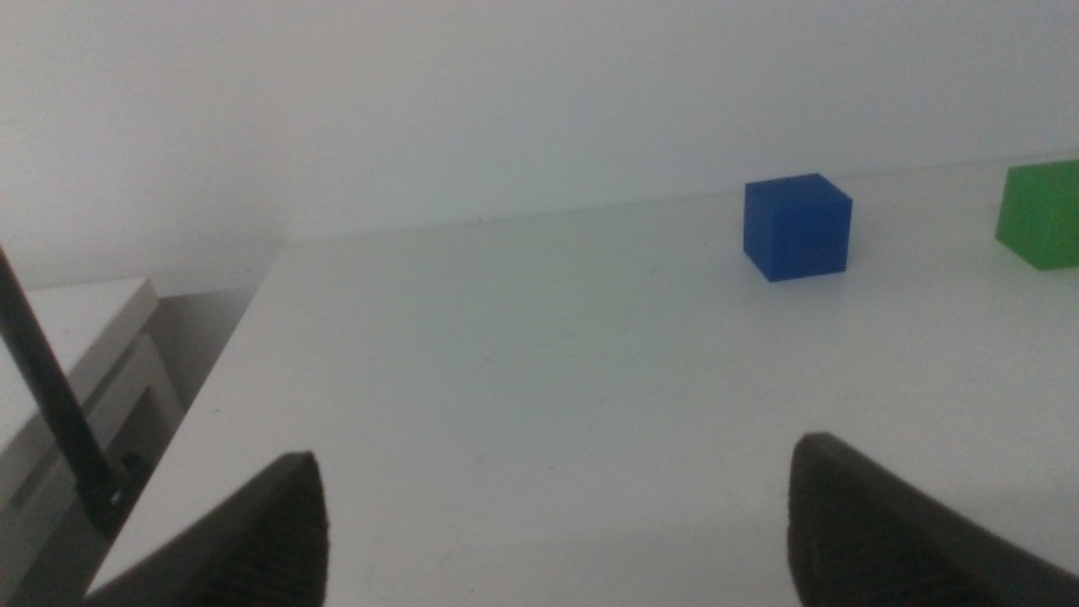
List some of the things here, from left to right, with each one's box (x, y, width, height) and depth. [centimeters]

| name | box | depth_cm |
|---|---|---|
| black pole | [0, 248, 148, 290] | 48.5 |
| white cabinet | [0, 278, 184, 326] | 57.4 |
| blue cube | [743, 174, 110, 108] | 48.7 |
| green cube | [996, 160, 83, 110] | 47.4 |

